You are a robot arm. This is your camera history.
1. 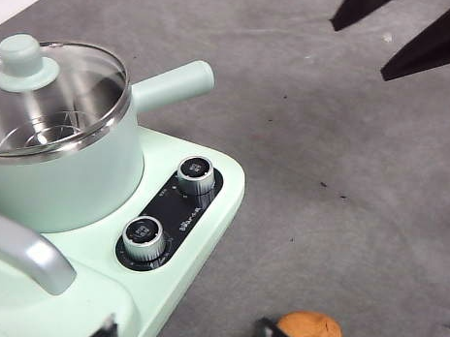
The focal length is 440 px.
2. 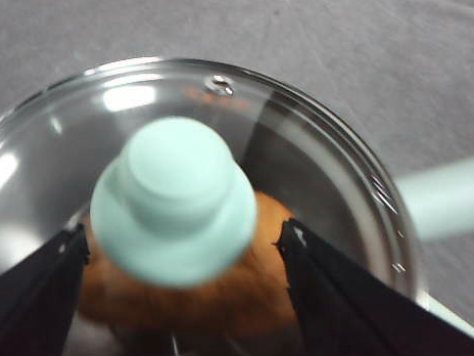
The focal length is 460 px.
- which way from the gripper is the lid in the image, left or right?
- Left
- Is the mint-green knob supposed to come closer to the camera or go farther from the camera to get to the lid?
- Farther
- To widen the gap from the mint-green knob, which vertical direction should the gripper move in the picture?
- Down
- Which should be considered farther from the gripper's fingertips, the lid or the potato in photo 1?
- The lid
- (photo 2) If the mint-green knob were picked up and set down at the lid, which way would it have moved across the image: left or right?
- Left
